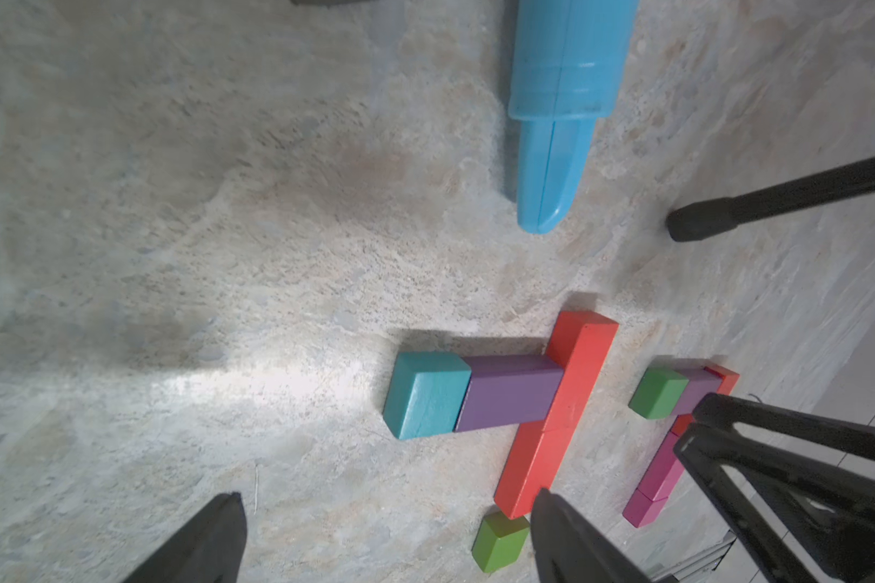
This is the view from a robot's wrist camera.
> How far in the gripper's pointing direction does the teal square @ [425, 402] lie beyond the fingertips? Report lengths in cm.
4.8 centimeters
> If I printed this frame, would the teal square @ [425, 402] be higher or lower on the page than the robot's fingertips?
higher
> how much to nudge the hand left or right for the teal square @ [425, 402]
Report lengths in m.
right 0.013 meters
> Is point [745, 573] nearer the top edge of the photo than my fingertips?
no
